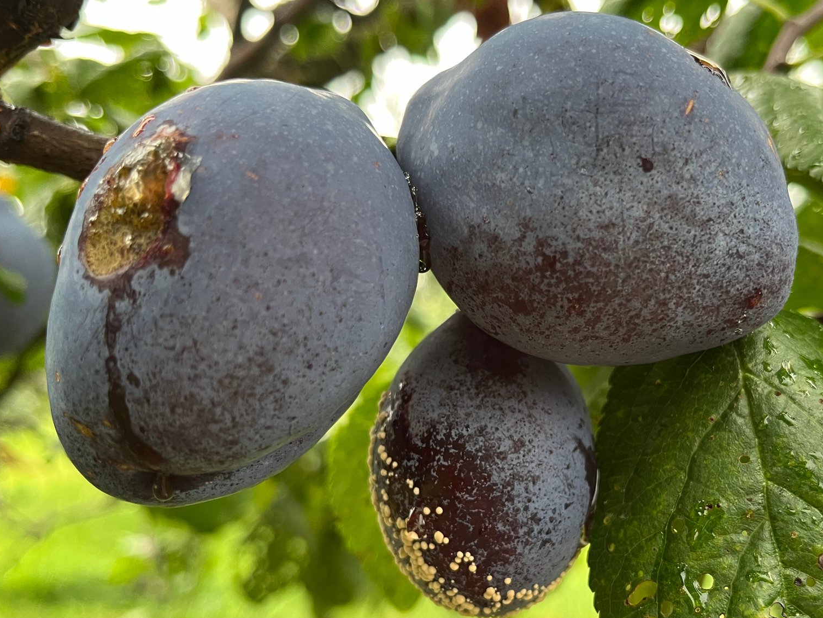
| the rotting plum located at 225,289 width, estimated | 4.8 cm |
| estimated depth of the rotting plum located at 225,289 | 11.2 cm |
